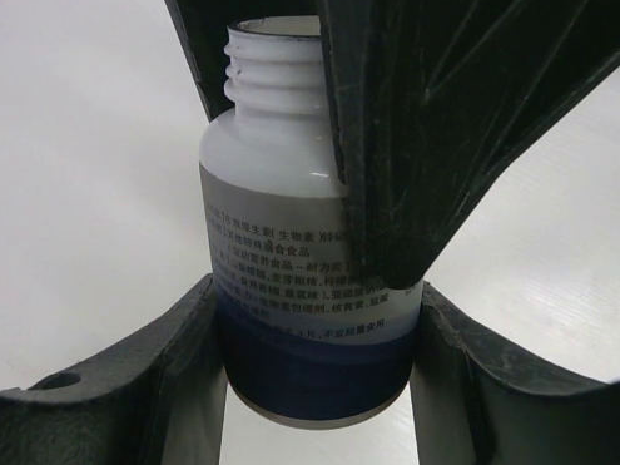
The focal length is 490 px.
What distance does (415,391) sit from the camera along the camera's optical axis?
126 mm

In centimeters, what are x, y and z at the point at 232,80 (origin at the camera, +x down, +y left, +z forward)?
(-2.8, 1.4, 9.1)

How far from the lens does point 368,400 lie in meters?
0.112

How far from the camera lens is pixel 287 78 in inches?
3.22

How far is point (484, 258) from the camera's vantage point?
14.92 inches

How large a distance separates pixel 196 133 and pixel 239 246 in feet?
1.186

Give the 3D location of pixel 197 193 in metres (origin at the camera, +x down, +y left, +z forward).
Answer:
(-0.033, 0.094, 0.417)

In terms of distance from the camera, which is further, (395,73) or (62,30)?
(62,30)

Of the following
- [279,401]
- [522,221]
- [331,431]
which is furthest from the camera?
[522,221]

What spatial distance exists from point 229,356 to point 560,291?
1.071 ft

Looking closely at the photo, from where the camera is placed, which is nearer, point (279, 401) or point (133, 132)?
point (279, 401)

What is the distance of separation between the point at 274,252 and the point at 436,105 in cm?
4.0

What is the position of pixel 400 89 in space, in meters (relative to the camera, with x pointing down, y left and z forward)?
(-0.019, -0.012, 0.064)

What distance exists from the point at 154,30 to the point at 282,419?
45.2 cm

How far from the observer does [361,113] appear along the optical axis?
6.5 cm

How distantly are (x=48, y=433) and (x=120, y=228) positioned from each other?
387 mm

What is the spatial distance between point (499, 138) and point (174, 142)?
1.282 ft

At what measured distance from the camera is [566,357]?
352mm

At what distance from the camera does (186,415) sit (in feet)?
0.310

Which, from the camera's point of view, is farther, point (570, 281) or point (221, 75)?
point (570, 281)

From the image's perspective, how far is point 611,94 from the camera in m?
0.410

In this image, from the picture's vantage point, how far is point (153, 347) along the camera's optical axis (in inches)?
3.62

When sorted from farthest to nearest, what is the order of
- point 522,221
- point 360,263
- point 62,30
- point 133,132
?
point 62,30, point 133,132, point 522,221, point 360,263
